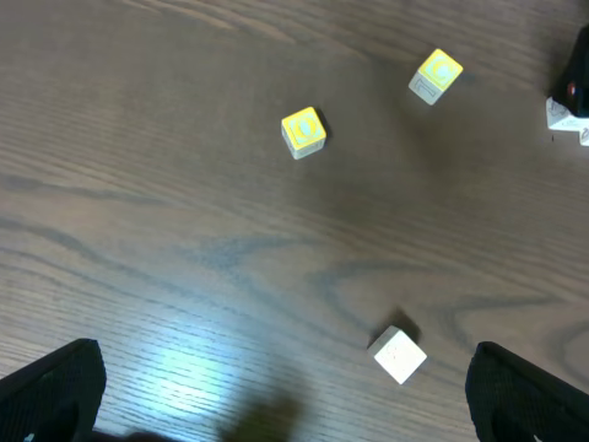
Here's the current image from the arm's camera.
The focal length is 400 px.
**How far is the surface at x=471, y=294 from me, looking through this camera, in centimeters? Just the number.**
35.1

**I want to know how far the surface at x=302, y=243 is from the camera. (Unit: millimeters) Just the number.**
353

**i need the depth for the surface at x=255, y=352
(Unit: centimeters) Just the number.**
33.8

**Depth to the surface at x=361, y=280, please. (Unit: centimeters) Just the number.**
35.0

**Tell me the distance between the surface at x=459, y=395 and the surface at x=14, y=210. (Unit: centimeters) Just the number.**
42.3

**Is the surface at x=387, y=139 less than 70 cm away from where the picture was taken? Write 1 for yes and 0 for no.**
1

